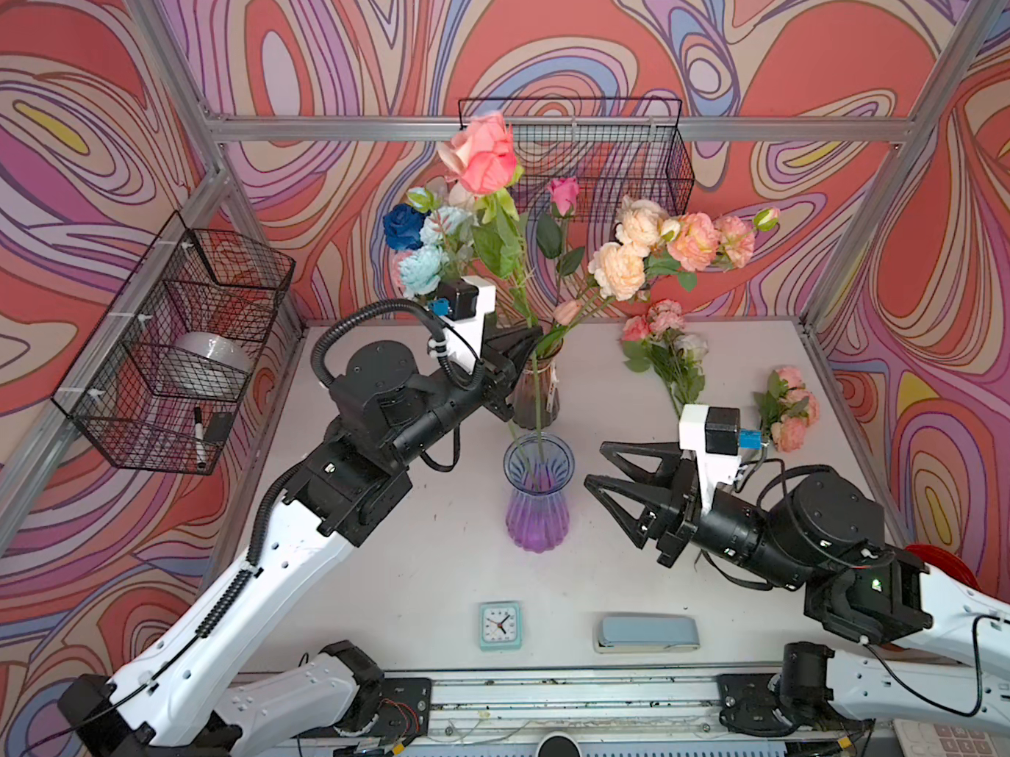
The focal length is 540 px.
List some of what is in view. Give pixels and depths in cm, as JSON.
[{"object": "purple glass vase", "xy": [538, 468], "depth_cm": 81.7}, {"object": "pink carnation stem", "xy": [699, 243], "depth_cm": 70.5}, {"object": "cream carnation stem", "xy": [617, 269], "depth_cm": 71.6}, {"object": "pink tulip bud stem", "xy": [564, 313], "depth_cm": 83.2}, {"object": "small teal alarm clock", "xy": [500, 622], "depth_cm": 79.6}]
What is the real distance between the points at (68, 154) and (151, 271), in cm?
16.4
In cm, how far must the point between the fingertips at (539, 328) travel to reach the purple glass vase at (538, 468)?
29.6
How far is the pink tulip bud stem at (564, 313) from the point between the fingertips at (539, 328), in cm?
24.7
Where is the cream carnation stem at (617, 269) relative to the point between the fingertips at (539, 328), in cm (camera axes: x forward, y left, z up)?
12.3, -10.6, 8.9
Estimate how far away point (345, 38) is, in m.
0.84
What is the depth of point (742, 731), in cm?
70.8
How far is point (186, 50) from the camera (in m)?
0.83
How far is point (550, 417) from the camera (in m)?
1.03
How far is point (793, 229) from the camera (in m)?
1.12
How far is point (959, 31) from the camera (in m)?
0.82
